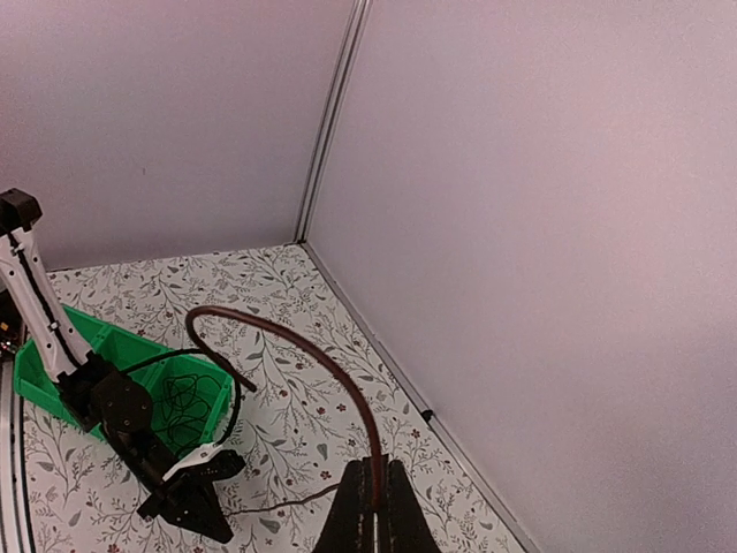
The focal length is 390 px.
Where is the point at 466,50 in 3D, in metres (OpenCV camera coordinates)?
(0.162, -0.374, 0.572)

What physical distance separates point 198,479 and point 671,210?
61.4cm

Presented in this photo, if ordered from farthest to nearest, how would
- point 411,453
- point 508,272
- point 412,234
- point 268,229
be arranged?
point 268,229 → point 412,234 → point 411,453 → point 508,272

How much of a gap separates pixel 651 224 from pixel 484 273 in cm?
28.0

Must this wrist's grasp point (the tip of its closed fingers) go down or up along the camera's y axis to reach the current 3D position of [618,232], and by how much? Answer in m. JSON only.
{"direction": "up", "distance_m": 0.104}

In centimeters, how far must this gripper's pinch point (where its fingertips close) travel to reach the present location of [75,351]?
43.6

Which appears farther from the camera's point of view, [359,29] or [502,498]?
[359,29]

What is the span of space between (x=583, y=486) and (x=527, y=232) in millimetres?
400

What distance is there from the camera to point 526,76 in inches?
19.46

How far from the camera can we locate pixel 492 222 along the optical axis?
589mm

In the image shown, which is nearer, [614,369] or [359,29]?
[614,369]

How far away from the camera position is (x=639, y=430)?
1.331 feet

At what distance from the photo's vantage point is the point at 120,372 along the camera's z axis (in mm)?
356

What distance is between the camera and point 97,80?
0.584 metres

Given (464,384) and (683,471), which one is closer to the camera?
(683,471)

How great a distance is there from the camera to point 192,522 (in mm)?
363

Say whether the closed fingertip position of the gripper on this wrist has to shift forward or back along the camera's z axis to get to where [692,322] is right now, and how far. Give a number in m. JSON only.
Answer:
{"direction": "forward", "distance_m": 0.256}

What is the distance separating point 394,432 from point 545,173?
1.654 feet

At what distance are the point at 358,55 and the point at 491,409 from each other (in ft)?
2.599

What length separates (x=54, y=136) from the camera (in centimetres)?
59.6

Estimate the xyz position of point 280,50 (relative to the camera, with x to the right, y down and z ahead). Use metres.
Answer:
(-0.198, -0.492, 0.755)

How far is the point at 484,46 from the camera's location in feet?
1.779

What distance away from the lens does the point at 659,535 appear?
36.3cm

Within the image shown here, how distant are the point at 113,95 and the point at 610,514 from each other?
1155 millimetres

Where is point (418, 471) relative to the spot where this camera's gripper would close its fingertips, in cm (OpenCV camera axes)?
(8.2, 29.0, 52.3)

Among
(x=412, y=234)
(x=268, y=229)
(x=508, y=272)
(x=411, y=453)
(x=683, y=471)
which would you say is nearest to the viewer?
(x=683, y=471)

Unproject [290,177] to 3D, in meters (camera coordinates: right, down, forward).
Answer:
(-0.207, -0.249, 0.988)
